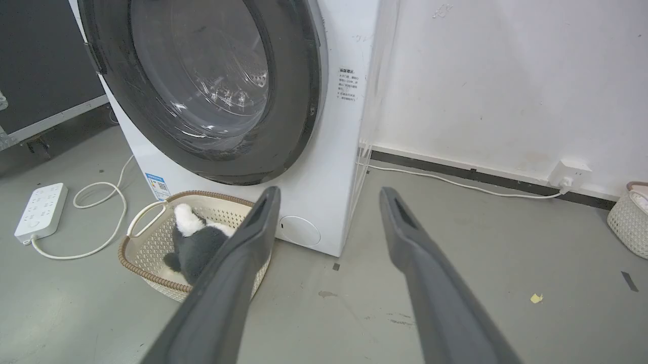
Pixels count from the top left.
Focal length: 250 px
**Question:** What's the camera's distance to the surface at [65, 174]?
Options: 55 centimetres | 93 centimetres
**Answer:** 93 centimetres

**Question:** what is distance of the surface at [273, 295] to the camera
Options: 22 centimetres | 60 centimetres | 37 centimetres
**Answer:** 60 centimetres

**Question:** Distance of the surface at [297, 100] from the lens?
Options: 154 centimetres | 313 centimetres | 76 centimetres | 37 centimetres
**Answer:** 37 centimetres

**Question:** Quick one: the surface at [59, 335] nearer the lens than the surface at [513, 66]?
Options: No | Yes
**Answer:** Yes

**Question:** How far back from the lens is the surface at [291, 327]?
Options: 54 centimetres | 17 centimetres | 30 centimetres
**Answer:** 54 centimetres

